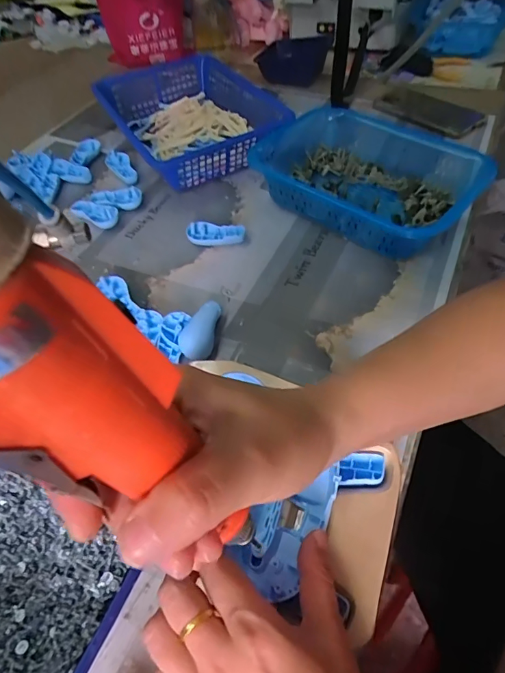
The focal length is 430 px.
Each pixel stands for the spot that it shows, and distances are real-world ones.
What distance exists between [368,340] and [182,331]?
0.596 ft

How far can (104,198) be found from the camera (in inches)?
22.05

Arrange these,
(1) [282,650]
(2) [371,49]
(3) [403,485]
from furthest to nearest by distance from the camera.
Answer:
(2) [371,49]
(3) [403,485]
(1) [282,650]

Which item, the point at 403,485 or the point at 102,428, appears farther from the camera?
the point at 403,485

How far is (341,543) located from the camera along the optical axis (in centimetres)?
27.8

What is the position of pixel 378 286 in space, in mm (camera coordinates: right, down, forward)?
(136, -54, 459)

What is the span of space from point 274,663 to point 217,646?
0.028 metres

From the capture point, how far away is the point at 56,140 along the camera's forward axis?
2.241 ft

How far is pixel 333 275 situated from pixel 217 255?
13.8 centimetres

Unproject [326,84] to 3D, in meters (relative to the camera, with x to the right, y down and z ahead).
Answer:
(0.128, -0.436, 0.738)

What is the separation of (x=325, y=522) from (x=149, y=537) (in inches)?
6.98

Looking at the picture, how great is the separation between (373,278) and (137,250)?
0.915 ft

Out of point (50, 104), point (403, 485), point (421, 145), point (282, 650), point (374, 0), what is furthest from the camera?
point (50, 104)

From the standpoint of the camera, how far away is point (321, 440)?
18.5 centimetres

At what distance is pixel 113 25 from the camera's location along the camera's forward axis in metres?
0.801

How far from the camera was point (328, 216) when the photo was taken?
0.501 meters

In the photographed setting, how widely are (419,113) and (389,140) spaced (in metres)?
0.158

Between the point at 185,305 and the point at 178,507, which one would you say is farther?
the point at 185,305

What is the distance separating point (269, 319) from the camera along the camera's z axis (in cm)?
43.2

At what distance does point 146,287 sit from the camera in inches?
18.94

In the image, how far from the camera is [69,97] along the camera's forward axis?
96.2 centimetres

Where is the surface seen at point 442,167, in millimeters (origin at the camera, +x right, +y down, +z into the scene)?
(235, -210, 529)
